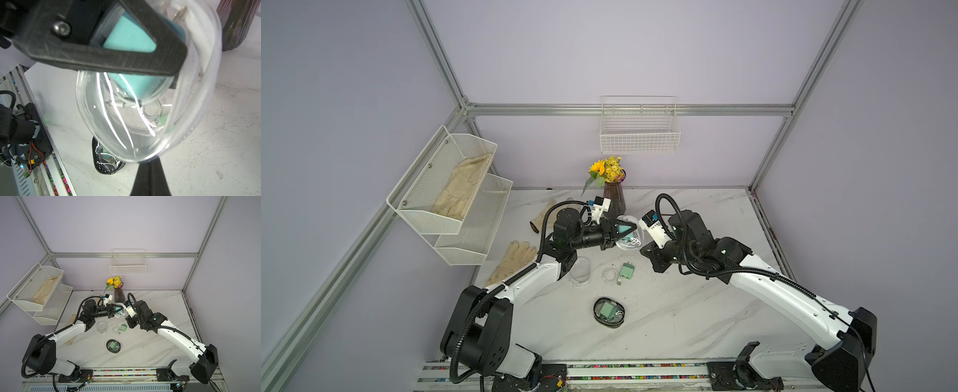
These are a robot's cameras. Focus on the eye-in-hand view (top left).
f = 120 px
Lateral offset direction of the light-blue charger at (130,39) relative to the TCP: left or right? Answer: Left
Check the wrist cam and decide if the hand goes up or down to aim at the light-blue charger at (130,39). Answer: Up
How far must the end effector move forward until its tips are level with the light-blue charger at (130,39)? Answer: 8 millimeters
